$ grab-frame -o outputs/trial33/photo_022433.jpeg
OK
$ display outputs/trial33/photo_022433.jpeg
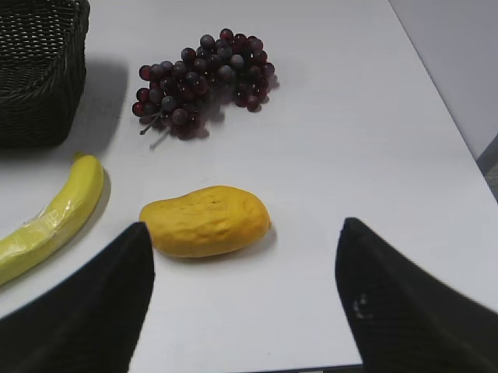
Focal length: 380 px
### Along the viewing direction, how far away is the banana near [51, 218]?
Around 34.5 cm

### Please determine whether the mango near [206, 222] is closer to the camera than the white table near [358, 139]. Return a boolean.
True

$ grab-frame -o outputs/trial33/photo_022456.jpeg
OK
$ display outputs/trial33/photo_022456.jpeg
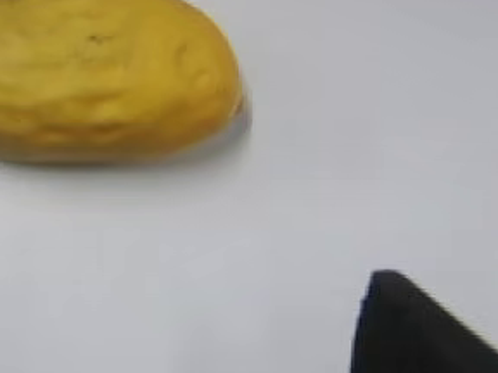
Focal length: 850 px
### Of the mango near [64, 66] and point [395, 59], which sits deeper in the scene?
Point [395, 59]

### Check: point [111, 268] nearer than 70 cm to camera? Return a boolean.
True

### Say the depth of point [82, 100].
Around 24.8 cm

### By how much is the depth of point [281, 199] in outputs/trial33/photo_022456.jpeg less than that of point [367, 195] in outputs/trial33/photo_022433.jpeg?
9.6 cm

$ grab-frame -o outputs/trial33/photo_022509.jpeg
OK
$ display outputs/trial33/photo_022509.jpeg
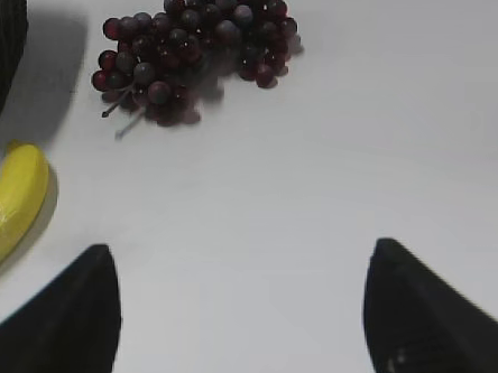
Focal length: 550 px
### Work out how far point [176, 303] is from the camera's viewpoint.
Around 35.6 cm

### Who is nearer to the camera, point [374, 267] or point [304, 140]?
Point [374, 267]

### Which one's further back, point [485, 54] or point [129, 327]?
Point [485, 54]

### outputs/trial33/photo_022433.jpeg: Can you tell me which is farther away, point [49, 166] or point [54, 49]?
Point [54, 49]

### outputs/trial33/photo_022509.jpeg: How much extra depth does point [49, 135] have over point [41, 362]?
Around 36.7 cm

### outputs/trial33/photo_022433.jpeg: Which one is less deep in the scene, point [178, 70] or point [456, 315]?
Point [456, 315]

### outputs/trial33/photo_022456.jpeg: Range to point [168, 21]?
Around 25.5 cm

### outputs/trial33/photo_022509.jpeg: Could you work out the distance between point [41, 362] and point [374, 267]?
Around 6.6 cm

